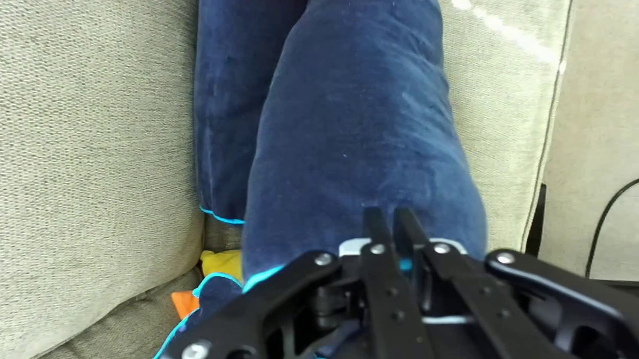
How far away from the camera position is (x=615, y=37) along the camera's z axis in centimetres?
92.1

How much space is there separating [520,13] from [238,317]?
581 millimetres

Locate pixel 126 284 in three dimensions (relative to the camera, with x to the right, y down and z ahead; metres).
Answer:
(-0.233, 0.128, 0.469)

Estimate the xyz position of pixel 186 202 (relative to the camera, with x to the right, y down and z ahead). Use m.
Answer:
(-0.176, 0.030, 0.514)

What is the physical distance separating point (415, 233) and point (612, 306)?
6.2cm

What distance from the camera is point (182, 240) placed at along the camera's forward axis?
0.54 metres

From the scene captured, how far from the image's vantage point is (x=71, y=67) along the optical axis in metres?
0.34

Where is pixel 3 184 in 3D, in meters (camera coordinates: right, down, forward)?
(-0.252, 0.004, 0.310)

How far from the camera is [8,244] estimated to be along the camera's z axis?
324 mm

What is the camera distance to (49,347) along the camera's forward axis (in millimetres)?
425

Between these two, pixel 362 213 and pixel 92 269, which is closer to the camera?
pixel 362 213

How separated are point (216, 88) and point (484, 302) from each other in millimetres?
408

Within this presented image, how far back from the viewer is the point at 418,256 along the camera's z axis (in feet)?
0.43

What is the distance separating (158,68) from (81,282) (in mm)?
239

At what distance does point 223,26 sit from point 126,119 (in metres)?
0.14

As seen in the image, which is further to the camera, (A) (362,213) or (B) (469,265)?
(A) (362,213)

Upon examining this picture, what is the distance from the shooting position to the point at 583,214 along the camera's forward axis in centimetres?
105.3

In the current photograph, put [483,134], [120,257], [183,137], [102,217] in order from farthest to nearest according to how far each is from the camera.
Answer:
[483,134], [183,137], [120,257], [102,217]

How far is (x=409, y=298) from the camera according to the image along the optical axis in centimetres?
9.5

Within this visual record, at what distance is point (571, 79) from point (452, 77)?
60.7 centimetres

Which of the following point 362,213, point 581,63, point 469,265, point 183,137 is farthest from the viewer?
point 581,63

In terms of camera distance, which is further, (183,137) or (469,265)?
(183,137)

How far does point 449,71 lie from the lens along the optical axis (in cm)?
54.3
